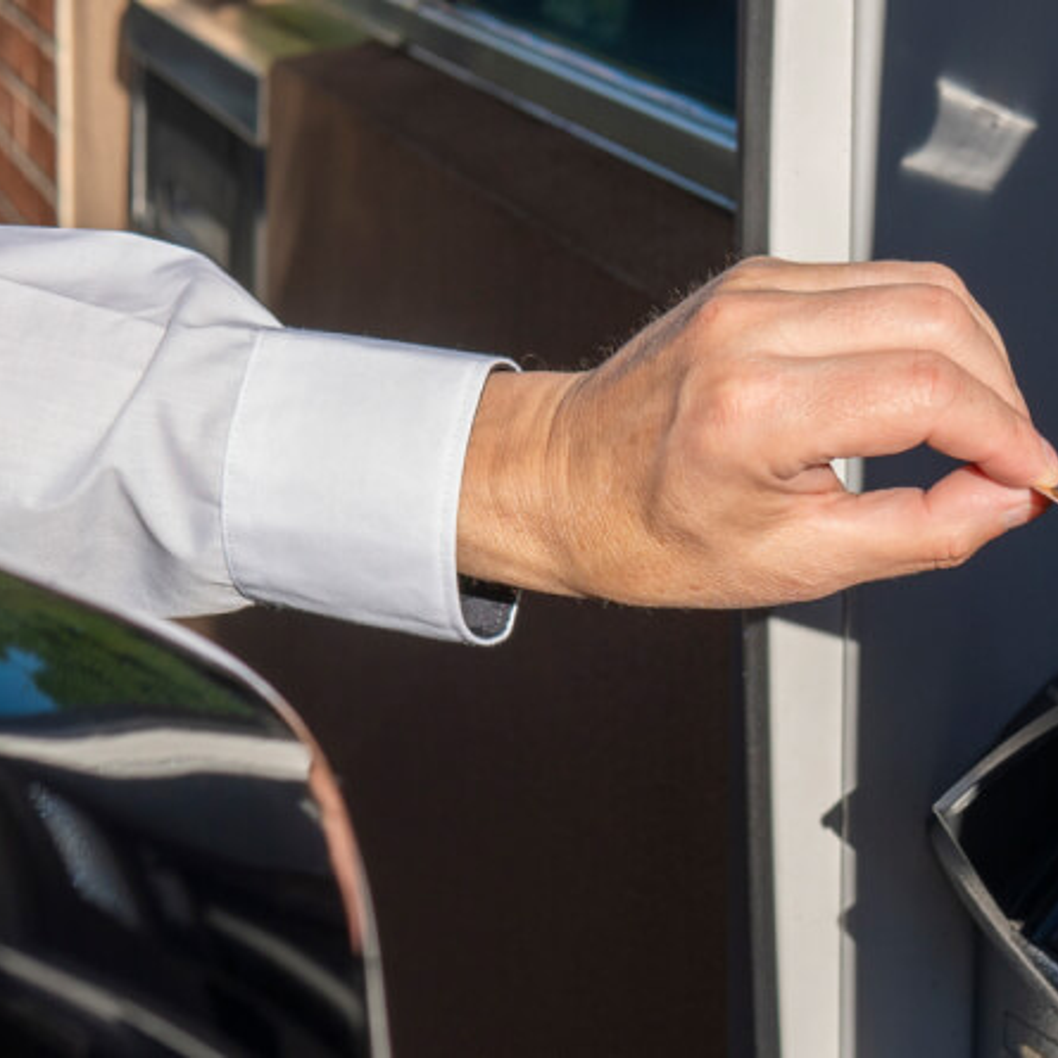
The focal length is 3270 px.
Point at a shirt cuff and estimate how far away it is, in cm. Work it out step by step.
Position in the image: (357, 483)
Endpoints: (298, 331), (412, 633)
Size in pixels = sqrt((412 - 298)**2 + (633 - 331)**2) = 323 px
Real size ~ 9.5 cm
Depth = focal length * real size / size in pixels = 3270 * 9.5 / 323 = 96.2 cm
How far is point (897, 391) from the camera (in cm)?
83.6
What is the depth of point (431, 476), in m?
0.95
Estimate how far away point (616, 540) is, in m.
0.91
